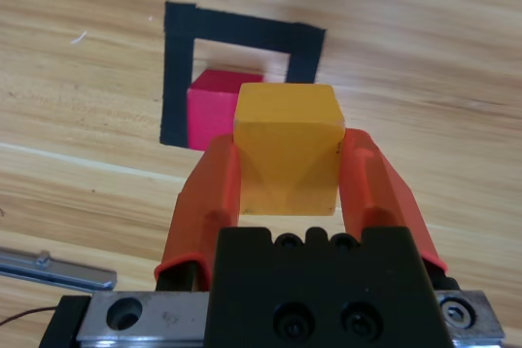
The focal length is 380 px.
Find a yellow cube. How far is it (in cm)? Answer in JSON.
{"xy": [289, 124], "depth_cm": 13.3}
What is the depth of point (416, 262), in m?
0.07
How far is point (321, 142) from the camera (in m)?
0.14
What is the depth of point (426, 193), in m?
0.28
